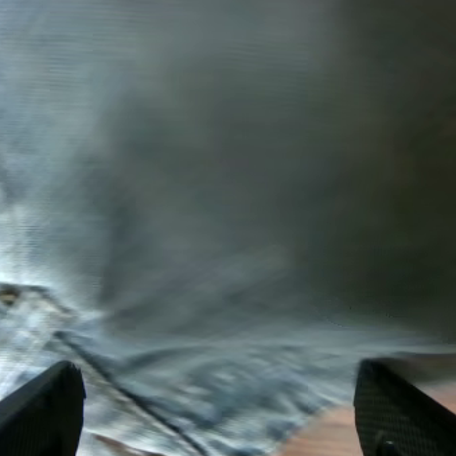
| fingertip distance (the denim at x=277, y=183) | 5cm |
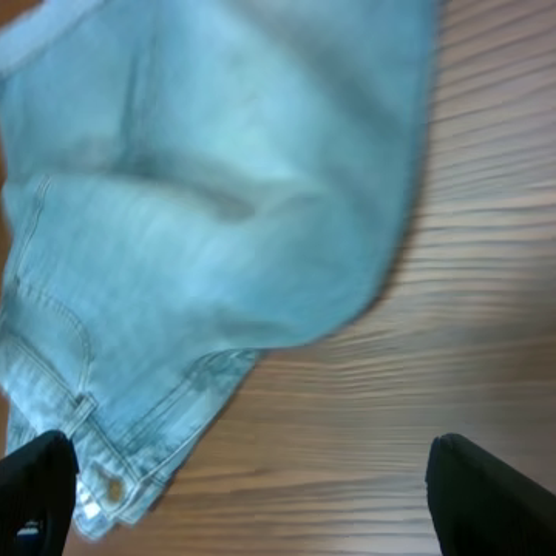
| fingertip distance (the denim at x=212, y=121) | 30cm |
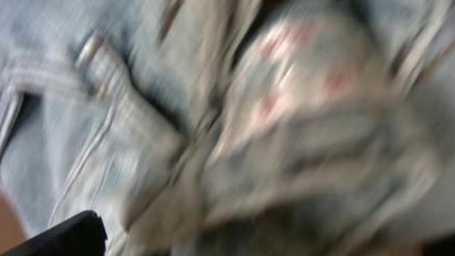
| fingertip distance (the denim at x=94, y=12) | 9cm |
